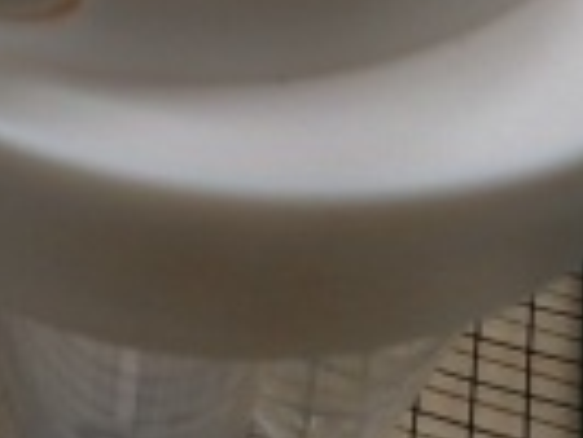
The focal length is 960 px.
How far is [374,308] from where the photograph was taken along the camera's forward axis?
0.066 m

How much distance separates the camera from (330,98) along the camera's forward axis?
0.202ft

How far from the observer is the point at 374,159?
0.195 feet

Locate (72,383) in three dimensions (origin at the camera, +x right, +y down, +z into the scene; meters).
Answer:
(-0.021, 0.016, 0.089)

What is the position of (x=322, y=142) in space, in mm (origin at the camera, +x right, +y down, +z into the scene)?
(2, -5, 60)

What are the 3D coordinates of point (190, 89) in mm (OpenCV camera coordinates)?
(-6, -8, 60)

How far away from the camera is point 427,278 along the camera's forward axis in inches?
2.54

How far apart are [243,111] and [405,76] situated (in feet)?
0.035

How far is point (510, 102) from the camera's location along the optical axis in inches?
2.50

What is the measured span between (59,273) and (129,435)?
0.039 metres

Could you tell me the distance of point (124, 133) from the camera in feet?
0.190

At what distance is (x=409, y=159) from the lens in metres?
0.060

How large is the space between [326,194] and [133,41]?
0.015 metres

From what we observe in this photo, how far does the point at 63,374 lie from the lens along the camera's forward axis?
8.8 cm

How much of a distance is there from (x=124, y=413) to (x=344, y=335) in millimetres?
34

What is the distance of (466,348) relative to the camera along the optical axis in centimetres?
25.6
